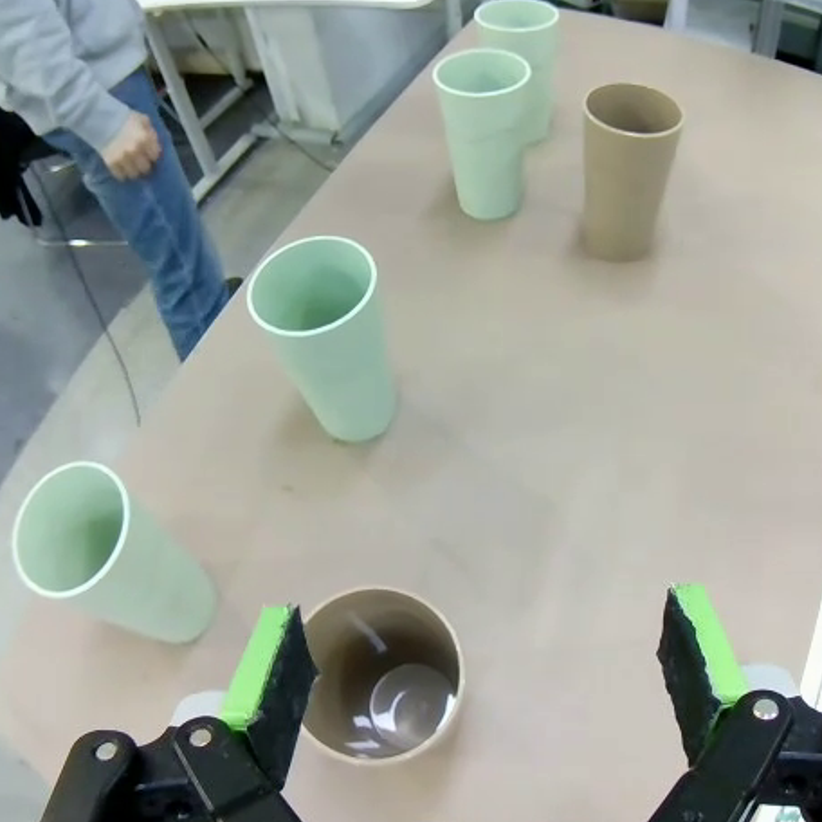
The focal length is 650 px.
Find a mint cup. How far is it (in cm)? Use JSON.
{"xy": [314, 301], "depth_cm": 47.6}
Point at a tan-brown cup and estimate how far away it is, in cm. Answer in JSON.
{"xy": [622, 199], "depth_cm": 53.4}
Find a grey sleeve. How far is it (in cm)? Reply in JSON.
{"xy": [6, 17], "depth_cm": 66.3}
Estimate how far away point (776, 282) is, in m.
0.576
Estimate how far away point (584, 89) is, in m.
0.773
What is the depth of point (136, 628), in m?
0.403
